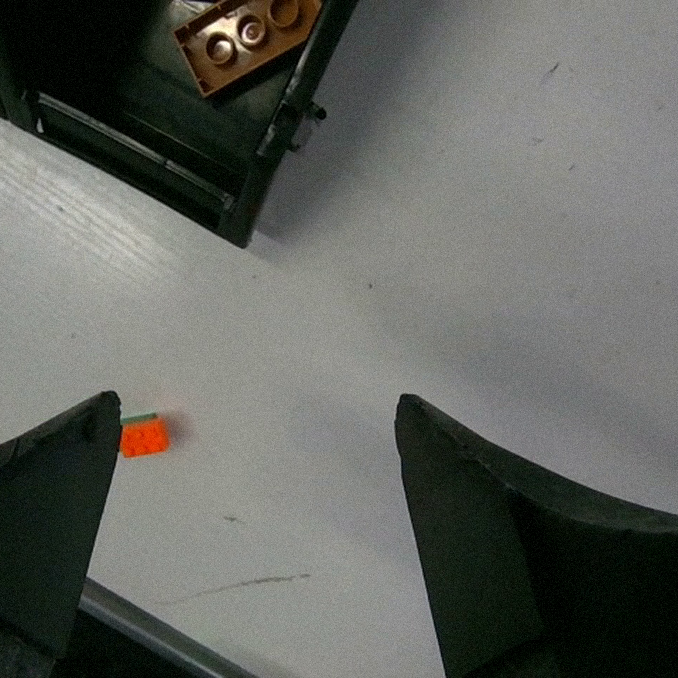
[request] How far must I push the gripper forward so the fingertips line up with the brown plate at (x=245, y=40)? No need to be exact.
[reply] approximately 7 inches
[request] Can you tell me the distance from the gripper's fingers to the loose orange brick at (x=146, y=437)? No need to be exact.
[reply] approximately 6 inches
